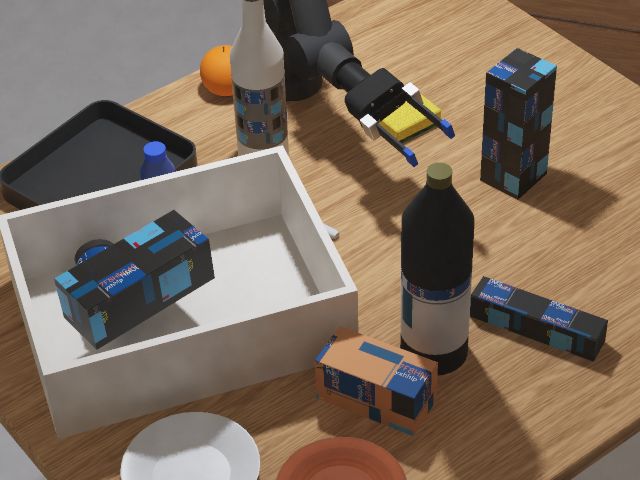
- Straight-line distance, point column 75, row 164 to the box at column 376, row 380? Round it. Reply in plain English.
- Straight-line distance, point column 75, row 164 to the box at column 376, row 380: 0.7 m.
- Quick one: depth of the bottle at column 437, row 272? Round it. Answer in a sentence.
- Seen from the camera, the bottle at column 437, row 272 lies at a depth of 1.9 m.
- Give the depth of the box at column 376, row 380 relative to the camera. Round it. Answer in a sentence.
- Measured from the camera, the box at column 376, row 380 is 1.9 m away.
